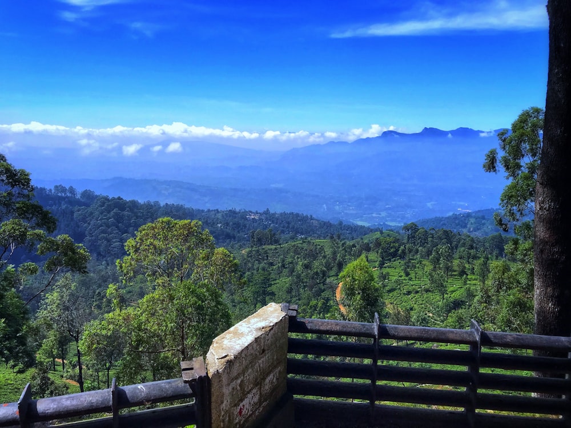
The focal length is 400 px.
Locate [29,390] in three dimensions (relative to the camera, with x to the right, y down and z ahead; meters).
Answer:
(-1.73, 1.19, 2.69)

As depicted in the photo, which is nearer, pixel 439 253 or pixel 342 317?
pixel 342 317

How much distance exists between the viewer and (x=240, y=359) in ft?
10.7

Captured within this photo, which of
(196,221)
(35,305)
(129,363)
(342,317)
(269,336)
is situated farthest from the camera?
(35,305)

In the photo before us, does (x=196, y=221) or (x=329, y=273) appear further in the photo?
(x=329, y=273)

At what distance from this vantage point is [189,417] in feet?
9.94

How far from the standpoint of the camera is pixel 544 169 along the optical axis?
4.86m

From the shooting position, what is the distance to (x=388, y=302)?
152 ft

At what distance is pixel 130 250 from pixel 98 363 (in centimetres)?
1631

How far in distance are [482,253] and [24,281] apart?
65.3 meters

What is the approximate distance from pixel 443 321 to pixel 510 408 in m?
38.3

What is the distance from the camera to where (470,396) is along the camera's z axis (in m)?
3.98

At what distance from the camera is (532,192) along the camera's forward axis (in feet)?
43.1

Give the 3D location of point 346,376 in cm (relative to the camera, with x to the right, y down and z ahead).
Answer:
(63, 167, 409)

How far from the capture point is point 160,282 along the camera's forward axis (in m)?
14.7

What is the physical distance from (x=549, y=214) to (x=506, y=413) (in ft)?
7.92

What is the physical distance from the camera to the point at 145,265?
14.9m

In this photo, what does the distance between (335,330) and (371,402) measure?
33.8 inches

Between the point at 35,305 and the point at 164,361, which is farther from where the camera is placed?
the point at 35,305

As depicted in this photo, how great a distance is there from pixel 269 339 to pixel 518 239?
15.3 metres

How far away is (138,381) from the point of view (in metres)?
13.9

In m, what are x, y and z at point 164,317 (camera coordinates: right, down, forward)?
(-3.80, 3.24, 12.53)

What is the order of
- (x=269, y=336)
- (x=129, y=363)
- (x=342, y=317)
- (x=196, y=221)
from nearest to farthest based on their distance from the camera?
(x=269, y=336), (x=129, y=363), (x=196, y=221), (x=342, y=317)
